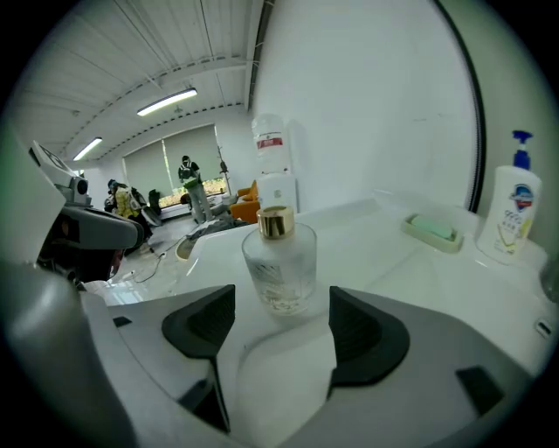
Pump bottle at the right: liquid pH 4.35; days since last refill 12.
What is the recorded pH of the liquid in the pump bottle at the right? The recorded pH of the liquid is 4.35.
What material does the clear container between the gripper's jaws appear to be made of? Clear glass or plastic
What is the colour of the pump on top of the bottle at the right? The pump is blue.
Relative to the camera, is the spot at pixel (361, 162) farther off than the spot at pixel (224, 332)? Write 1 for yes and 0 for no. 1
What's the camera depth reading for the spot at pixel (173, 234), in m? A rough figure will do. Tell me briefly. Roughly 2.6 m from the viewpoint.
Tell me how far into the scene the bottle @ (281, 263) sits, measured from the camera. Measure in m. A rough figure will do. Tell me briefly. Maybe 0.1 m.
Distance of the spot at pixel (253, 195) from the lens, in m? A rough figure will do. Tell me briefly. 2.4 m, roughly.
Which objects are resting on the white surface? A clear container, a pump bottle, a soap dish and a white cylindrical object
